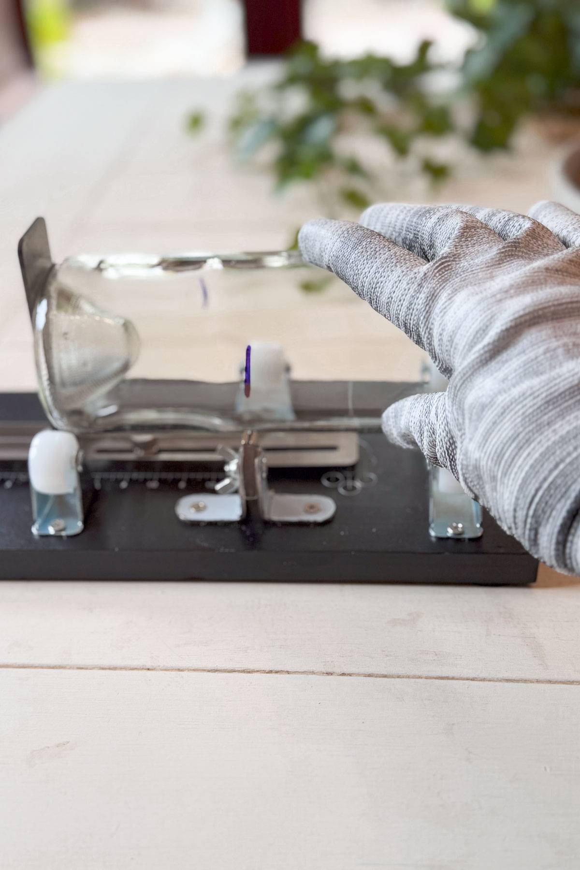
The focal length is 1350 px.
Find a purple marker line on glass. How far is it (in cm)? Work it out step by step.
Location: (247, 373)
Edges: (246, 398), (248, 344)
Apparent size = sqrt((248 - 246)^2 + (398 - 344)^2) = 54 px
Real size ≈ 2.3 cm
Depth = focal length * real size / apparent size = 1350 * 2.3 / 54 = 57.5 cm
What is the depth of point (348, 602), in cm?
57.3
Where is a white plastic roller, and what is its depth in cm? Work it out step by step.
Location: (267, 384)
Edges: (266, 418), (268, 341)
Apparent size = sqrt((268 - 266)^2 + (418 - 341)^2) = 77 px
Real size ≈ 3.5 cm
Depth = focal length * real size / apparent size = 1350 * 3.5 / 77 = 61.4 cm
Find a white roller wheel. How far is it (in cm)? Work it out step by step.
Location: (53, 462)
Edges: (53, 429), (53, 494)
Apparent size = 494 - 429 = 65 px
Real size ≈ 2.8 cm
Depth = focal length * real size / apparent size = 1350 * 2.8 / 65 = 58.2 cm
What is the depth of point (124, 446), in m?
0.628
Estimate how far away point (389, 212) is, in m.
0.536
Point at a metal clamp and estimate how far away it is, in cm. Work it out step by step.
Location: (252, 494)
Edges: (179, 500), (334, 503)
Apparent size = sqrt((334 - 179)^2 + (503 - 500)^2) = 155 px
Real size ≈ 6.8 cm
Depth = focal length * real size / apparent size = 1350 * 6.8 / 155 = 59.2 cm
